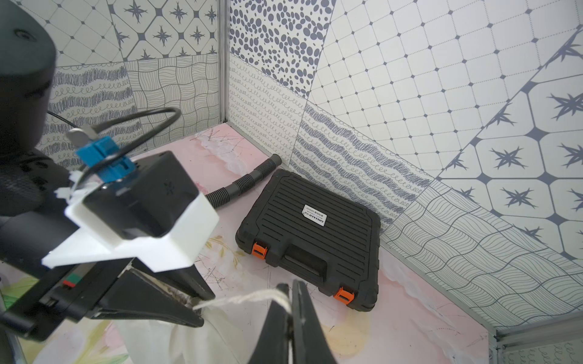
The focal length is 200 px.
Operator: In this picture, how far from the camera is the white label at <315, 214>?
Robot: It's roughly 23.2in from the lens.
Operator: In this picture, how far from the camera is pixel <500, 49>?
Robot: It's roughly 14.3in from the lens.
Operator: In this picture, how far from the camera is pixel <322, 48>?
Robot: It's roughly 22.0in from the lens.
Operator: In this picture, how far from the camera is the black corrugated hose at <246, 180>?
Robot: It's roughly 26.2in from the lens.
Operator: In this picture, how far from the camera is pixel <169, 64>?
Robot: It's roughly 26.2in from the lens.
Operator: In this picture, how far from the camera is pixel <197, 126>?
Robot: It's roughly 35.0in from the lens.
